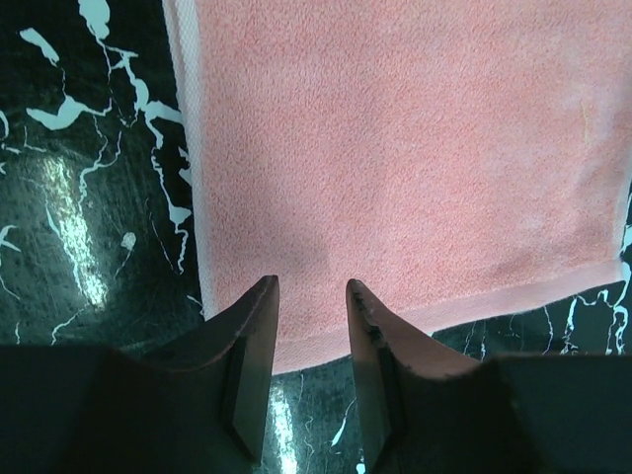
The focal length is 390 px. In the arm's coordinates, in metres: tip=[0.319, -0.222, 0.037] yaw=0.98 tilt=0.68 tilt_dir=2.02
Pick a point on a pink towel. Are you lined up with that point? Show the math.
Pink towel: pixel (429, 150)
Going straight down, the gripper lands at: (296, 273)
Error right in the picture: about 0.061 m
Error up in the picture: about 0.051 m
Picture right, in the arm's axes = (cos(yaw), sin(yaw)) = (cos(0.98), sin(0.98)) = (0.557, 0.830)
Picture up, in the arm's axes = (-sin(yaw), cos(yaw)) = (-0.830, 0.557)
Move = error right * picture right + error up * picture up = 0.061 * (0.557, 0.830) + 0.051 * (-0.830, 0.557) = (-0.008, 0.079) m
New position = tip + move = (0.319, -0.222) + (-0.008, 0.079) = (0.311, -0.143) m
Length of the move = sqrt((-0.008)^2 + 0.079^2) = 0.079 m
Lined up (within 0.02 m)? 0.079 >= 0.02, so no
